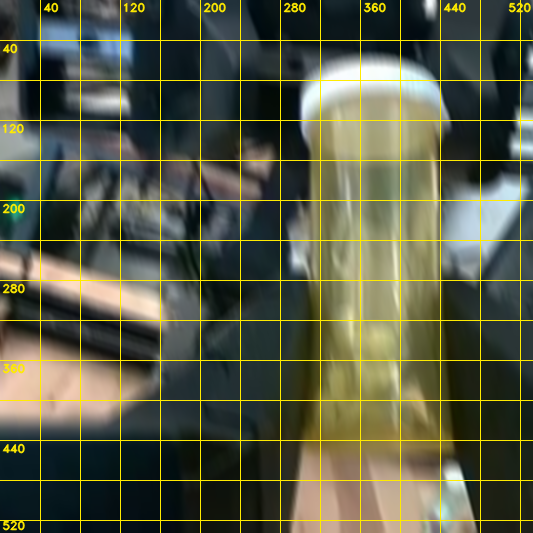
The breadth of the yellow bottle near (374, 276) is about 21 mm.
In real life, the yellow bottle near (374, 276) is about 64 mm long.
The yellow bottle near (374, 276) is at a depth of 97 mm.
